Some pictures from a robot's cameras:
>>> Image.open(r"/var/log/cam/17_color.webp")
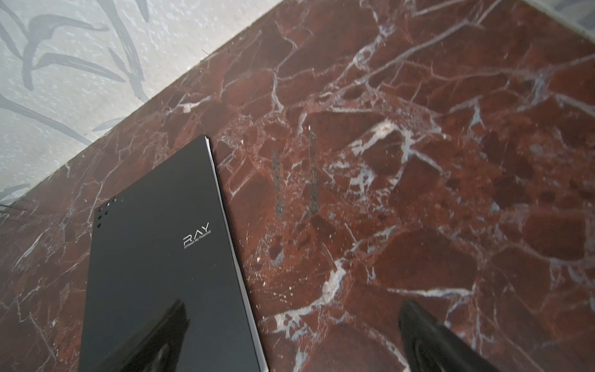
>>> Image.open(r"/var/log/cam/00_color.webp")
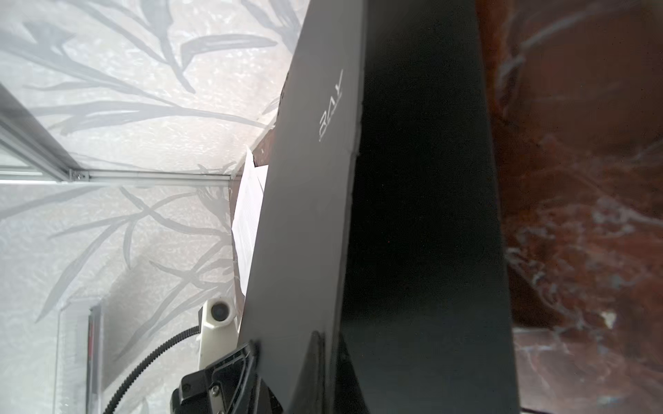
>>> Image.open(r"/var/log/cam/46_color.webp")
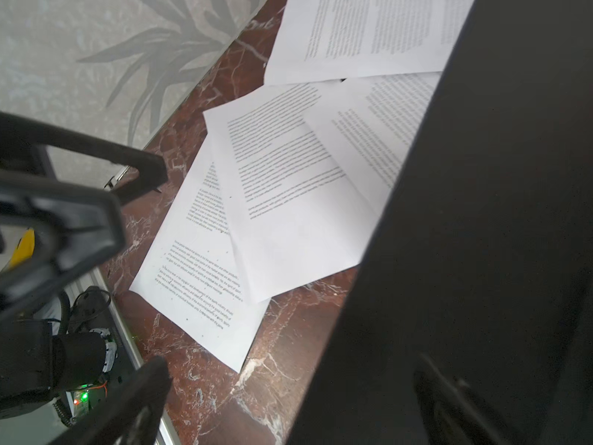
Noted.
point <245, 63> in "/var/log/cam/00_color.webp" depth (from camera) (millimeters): 326
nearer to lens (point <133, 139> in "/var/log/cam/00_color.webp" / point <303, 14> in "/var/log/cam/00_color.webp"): point <303, 14> in "/var/log/cam/00_color.webp"
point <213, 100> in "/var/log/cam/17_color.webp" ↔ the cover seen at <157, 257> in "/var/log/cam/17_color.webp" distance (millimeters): 250
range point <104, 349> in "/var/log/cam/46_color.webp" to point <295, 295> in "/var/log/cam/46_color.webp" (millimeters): 272
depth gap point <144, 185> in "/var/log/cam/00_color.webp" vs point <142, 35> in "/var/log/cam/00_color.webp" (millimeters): 435
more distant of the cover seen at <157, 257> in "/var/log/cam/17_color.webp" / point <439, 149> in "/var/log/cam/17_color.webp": cover seen at <157, 257> in "/var/log/cam/17_color.webp"
